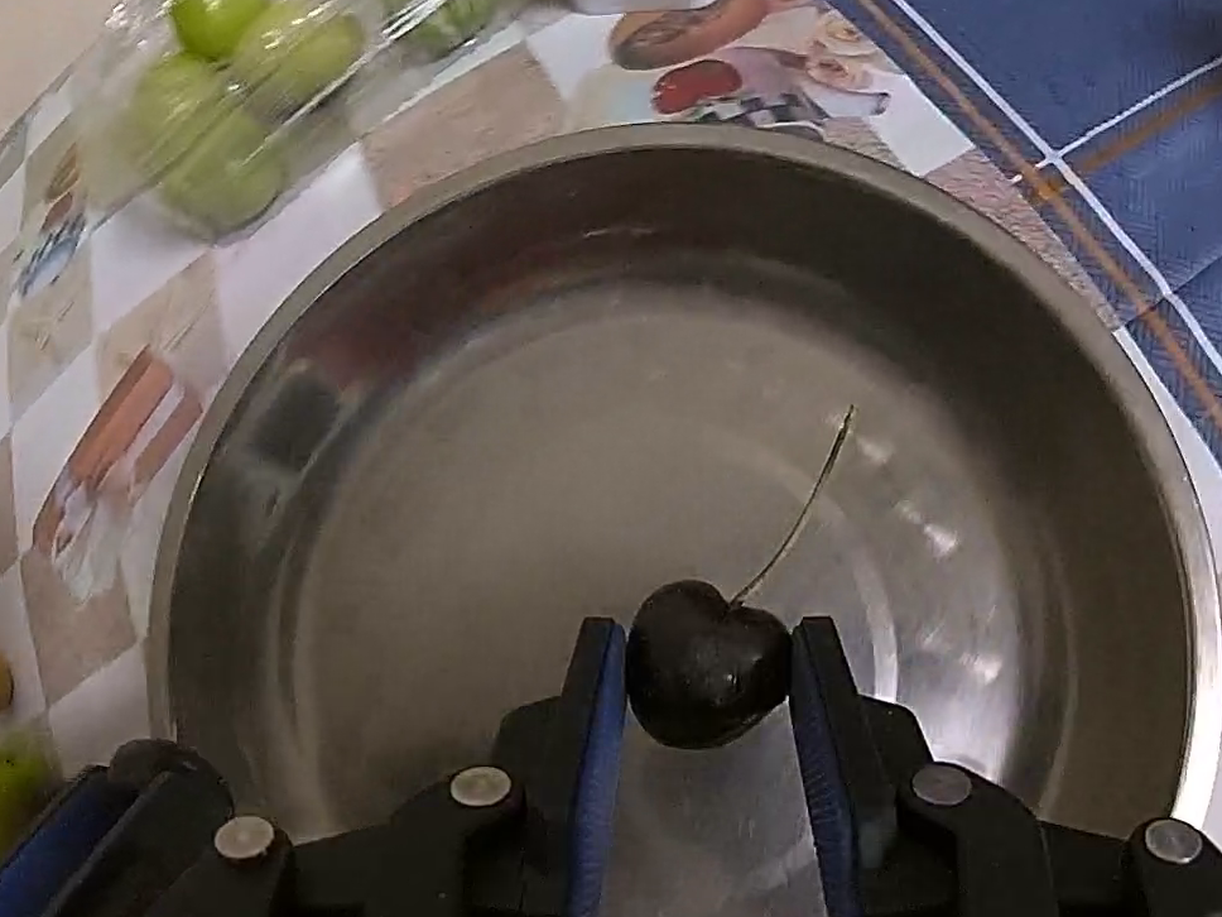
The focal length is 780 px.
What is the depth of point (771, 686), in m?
0.12
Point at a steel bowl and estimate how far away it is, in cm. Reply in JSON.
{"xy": [572, 380], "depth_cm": 18.5}
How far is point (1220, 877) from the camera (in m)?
0.06
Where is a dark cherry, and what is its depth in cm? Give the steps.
Pixel: (705, 666)
Edges: (707, 584), (707, 747)
Apparent size = 747 - 584 = 163 px
Real size ~ 2.6 cm
Distance = focal length * real size / apparent size = 780 * 2.6 / 163 = 12.4 cm
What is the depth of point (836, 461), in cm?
16.8
